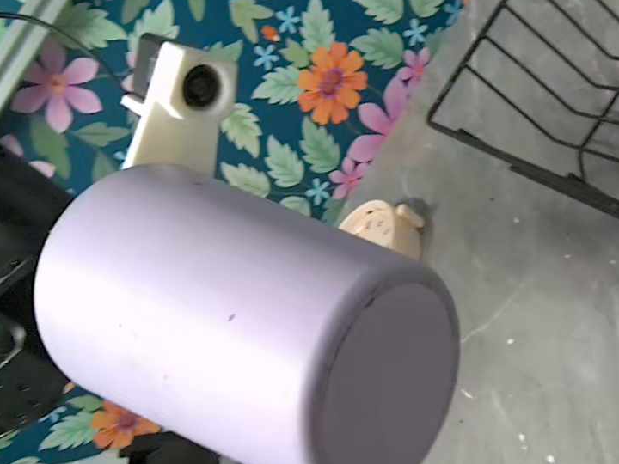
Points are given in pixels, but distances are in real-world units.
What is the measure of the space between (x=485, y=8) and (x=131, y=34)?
0.422 meters

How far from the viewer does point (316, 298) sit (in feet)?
0.457

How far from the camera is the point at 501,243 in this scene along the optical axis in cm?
47.7

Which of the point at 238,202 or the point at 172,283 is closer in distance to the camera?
the point at 172,283

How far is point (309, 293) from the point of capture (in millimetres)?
141

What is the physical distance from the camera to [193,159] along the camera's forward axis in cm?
31.1

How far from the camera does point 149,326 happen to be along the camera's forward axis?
16.8 cm

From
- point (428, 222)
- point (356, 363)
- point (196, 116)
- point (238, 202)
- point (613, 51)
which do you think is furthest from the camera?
point (428, 222)

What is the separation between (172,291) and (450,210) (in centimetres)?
43.4

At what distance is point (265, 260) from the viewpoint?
6.10 inches

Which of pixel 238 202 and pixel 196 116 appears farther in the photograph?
pixel 196 116

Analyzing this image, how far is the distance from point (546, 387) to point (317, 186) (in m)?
0.498

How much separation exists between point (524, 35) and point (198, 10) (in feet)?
1.268

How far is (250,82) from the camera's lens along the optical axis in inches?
30.08

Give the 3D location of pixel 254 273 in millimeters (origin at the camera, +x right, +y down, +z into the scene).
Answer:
(-13, 10, 153)

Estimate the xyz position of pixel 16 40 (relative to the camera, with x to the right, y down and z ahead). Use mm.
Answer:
(-297, -187, 651)

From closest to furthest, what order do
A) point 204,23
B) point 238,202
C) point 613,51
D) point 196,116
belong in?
point 238,202 < point 196,116 < point 613,51 < point 204,23

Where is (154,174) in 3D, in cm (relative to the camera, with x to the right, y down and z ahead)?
(-5.2, -1.9, 21.1)

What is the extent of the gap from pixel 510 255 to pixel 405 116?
0.305 m

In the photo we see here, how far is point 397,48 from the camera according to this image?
0.805 m

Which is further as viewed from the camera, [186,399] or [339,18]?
[339,18]

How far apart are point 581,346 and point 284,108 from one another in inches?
20.42

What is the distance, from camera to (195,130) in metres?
0.303
